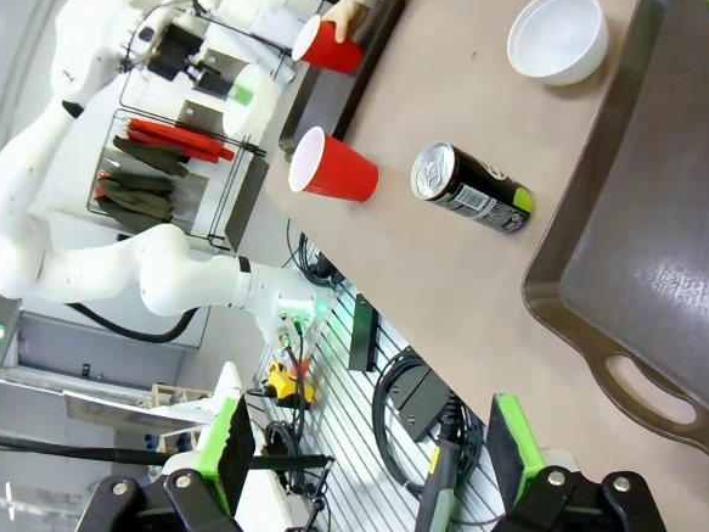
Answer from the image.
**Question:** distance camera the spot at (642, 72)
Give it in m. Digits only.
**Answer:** 0.30

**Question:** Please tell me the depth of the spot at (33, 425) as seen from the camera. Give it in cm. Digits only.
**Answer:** 266

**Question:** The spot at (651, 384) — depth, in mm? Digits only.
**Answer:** 261

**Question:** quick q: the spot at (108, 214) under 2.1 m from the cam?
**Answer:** no

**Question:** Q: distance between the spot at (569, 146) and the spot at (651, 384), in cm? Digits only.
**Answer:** 23

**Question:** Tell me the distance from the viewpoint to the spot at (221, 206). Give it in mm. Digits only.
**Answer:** 3657

